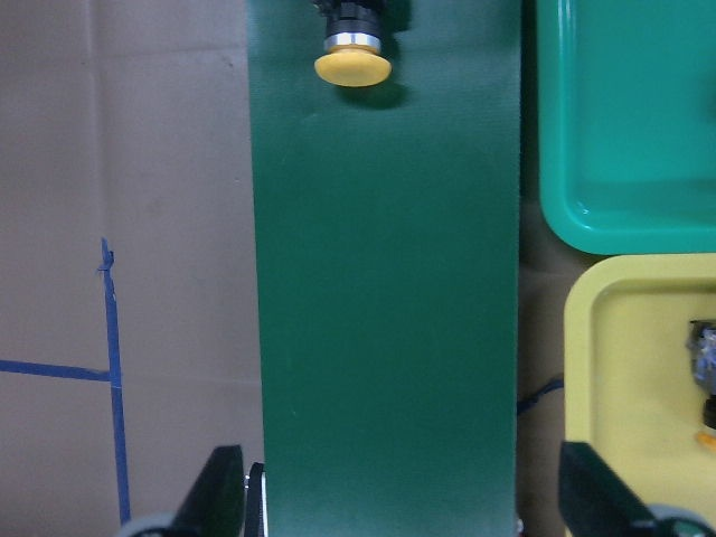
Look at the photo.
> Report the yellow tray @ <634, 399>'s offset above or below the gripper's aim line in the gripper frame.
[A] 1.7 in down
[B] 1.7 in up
A
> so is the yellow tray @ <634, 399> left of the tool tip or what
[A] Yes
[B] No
B
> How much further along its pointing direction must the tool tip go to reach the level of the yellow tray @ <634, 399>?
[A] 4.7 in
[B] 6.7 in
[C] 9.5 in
B
